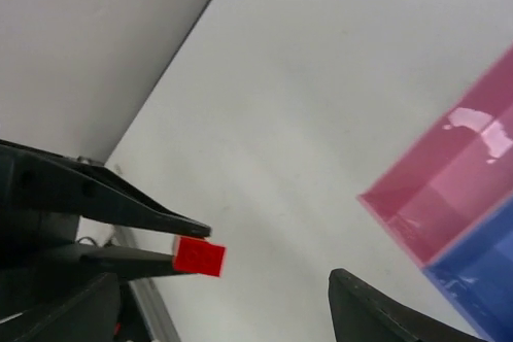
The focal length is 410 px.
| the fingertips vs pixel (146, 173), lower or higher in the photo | Lower. |
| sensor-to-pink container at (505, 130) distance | 12.6 inches. |
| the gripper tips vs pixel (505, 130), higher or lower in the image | Lower. |
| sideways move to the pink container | Right: 8.6 inches. |
